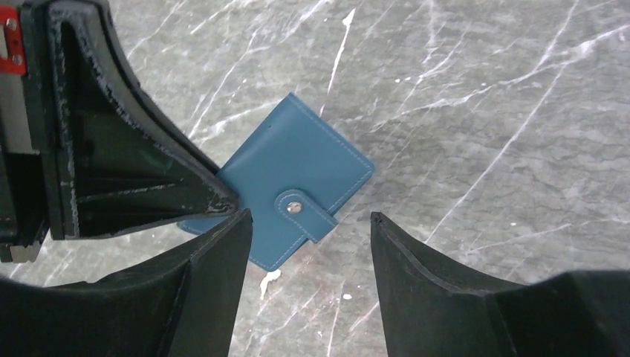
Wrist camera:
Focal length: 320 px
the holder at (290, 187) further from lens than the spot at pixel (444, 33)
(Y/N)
N
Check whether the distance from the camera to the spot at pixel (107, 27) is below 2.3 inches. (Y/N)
N
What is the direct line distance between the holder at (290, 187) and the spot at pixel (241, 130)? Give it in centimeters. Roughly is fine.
Approx. 20 centimeters
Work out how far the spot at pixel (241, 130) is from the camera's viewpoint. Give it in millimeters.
Approx. 369 millimeters
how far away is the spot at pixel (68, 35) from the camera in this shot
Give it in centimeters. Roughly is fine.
Approx. 11 centimeters
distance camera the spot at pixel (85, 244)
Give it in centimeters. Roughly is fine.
Approx. 39 centimeters
